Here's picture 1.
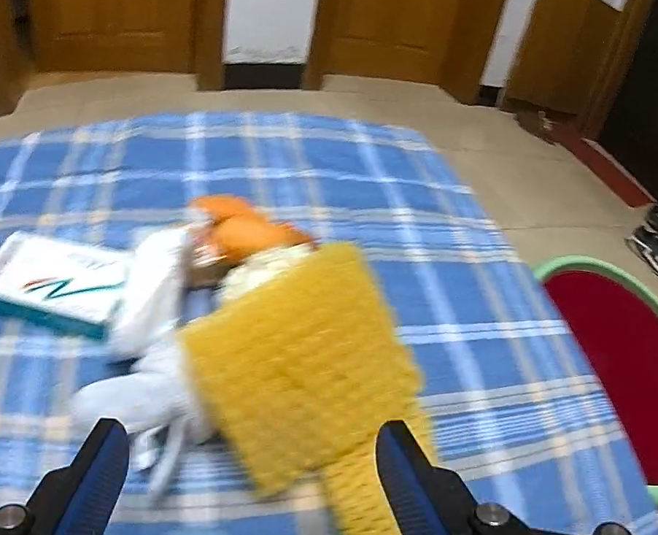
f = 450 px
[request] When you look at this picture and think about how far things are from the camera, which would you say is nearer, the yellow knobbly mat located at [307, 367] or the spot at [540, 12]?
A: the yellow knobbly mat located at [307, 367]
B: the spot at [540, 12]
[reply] A
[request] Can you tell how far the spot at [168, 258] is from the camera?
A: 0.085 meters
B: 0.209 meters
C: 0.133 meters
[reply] B
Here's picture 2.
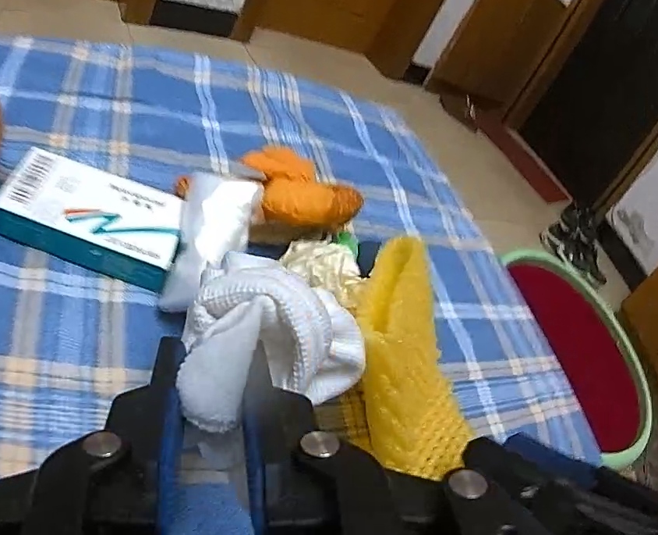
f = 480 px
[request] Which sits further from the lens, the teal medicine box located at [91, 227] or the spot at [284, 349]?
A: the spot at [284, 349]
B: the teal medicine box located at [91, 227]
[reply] B
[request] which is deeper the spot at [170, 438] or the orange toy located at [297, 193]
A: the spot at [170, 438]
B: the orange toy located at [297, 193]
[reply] B
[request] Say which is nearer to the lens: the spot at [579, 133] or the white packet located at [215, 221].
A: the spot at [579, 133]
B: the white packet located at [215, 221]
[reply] B
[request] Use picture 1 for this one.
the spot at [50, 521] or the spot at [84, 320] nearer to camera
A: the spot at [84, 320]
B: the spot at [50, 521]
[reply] B
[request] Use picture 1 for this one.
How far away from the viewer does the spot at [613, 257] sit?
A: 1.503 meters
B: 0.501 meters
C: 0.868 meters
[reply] A
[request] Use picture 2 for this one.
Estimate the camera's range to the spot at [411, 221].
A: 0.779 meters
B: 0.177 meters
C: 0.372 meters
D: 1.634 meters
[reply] C
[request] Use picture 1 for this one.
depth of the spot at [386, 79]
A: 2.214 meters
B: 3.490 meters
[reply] A
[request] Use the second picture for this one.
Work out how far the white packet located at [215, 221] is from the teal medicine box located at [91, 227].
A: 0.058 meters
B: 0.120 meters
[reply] A
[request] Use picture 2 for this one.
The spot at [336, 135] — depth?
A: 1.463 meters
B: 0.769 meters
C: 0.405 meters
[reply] C
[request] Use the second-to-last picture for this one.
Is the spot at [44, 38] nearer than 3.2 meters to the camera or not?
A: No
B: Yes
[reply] B
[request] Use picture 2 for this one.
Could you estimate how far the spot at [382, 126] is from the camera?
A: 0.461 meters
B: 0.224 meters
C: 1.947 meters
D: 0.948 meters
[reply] A
